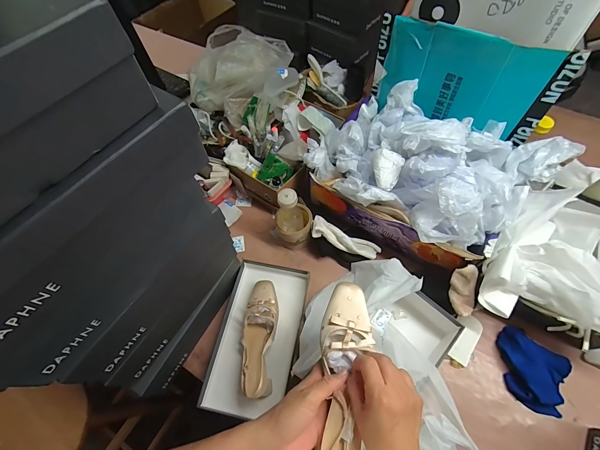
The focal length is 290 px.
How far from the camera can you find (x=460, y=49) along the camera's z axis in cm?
55.6

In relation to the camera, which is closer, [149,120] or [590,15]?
[149,120]

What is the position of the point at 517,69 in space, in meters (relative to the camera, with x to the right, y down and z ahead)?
(0.396, -0.282, 0.524)

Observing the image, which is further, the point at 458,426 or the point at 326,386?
the point at 458,426

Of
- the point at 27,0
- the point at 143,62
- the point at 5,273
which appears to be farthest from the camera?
the point at 143,62

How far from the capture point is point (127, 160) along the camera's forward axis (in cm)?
27.5

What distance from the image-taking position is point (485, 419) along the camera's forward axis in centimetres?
54.2

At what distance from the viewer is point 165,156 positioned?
307 mm

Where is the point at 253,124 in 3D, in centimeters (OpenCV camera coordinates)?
(-12.2, -26.3, 75.5)

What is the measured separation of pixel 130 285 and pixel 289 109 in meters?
0.57

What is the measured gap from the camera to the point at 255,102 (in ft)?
2.55

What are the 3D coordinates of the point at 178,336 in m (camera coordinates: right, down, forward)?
(-0.233, 0.213, 0.551)

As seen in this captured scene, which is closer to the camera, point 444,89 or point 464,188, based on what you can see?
point 464,188

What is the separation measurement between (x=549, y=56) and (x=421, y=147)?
0.24 meters

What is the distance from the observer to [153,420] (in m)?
0.95

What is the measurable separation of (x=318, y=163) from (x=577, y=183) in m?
0.70

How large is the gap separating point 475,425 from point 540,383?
14.5cm

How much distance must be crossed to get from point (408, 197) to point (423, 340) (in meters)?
0.30

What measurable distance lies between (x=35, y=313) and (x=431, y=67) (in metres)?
0.76

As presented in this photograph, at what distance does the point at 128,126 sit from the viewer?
27.8 centimetres

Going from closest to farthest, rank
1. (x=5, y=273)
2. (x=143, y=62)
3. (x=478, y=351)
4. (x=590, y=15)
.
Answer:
1. (x=5, y=273)
2. (x=590, y=15)
3. (x=478, y=351)
4. (x=143, y=62)

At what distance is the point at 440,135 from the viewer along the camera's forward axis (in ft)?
1.75

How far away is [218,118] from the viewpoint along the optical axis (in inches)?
32.62
